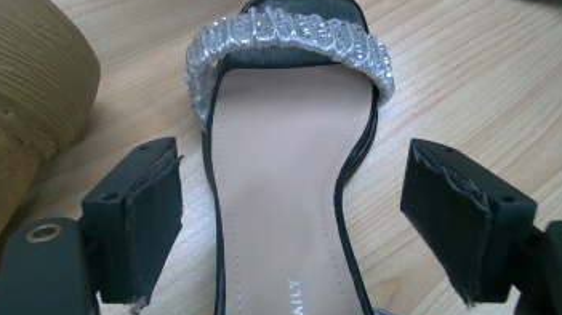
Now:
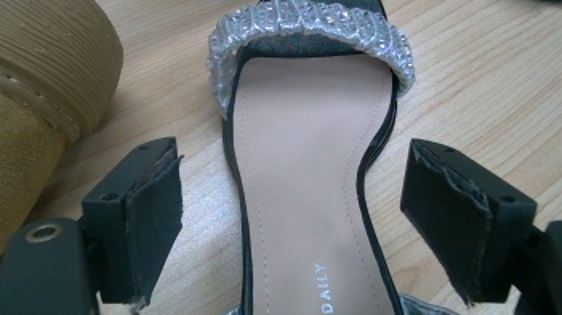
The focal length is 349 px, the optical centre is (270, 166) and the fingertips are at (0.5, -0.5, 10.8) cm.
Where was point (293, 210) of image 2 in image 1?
[269, 224]
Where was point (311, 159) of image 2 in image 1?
[289, 171]
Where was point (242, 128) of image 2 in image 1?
[221, 141]
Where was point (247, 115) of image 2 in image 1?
[226, 127]
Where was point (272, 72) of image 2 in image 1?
[252, 83]
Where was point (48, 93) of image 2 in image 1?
[18, 110]
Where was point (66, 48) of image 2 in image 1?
[36, 66]
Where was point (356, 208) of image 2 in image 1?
[332, 221]
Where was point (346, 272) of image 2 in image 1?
[320, 287]
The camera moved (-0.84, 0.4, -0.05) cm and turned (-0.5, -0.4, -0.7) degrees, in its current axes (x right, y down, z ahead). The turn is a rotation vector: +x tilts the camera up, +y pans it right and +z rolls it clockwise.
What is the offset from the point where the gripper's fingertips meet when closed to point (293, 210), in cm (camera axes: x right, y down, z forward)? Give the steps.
Same point in image 1: (269, 224)
Lens distortion: small
With the camera's turn undone = (269, 224) rotated by (0.5, 0.4, 0.7) degrees = (271, 221)
Disparity in x = 271 - 293 = -22 px
Pixels from centre = 271 - 270 = 1 px
Depth = (focal length * move right - pixels from centre * move ahead) / disparity = (349 * (-0.84) - 1 * (-0.05)) / (-22) = (-293.16 - (-0.05)) / (-22) = -293.11 / (-22) = 13.3 cm
Right of the camera = (x - centre x) * depth / focal length = (293 - 270) * 13.3 / 349 = 0.9 cm
Down from the camera = (y - centre y) * depth / focal length = (210 - 166) * 13.3 / 349 = 1.7 cm
Offset = (right, down, depth) - fingertips = (0.9, 1.7, 13.3) - (0.5, -0.5, 10.8) = (0.4, 2.2, 2.5) cm
Is that point where the fingertips would close? no
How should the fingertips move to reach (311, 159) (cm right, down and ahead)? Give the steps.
Same point in image 1: (289, 171)
Lens distortion: small
With the camera's turn undone = (289, 171) rotated by (0.5, 0.4, 0.7) degrees = (291, 168)
Disparity in x = 291 - 311 = -20 px
Pixels from centre = 291 - 270 = 21 px
Depth = (focal length * move right - pixels from centre * move ahead) / disparity = (349 * (-0.84) - 21 * (-0.05)) / (-20) = (-293.16 - (-1.05)) / (-20) = -292.11 / (-20) = 14.6 cm
Right of the camera = (x - centre x) * depth / focal length = (311 - 270) * 14.6 / 349 = 1.7 cm
Down from the camera = (y - centre y) * depth / focal length = (159 - 166) * 14.6 / 349 = -0.3 cm
Offset = (right, down, depth) - fingertips = (1.7, -0.3, 14.6) - (0.5, -0.5, 10.8) = (1.2, 0.2, 3.8) cm
Is that point where the fingertips would close? no
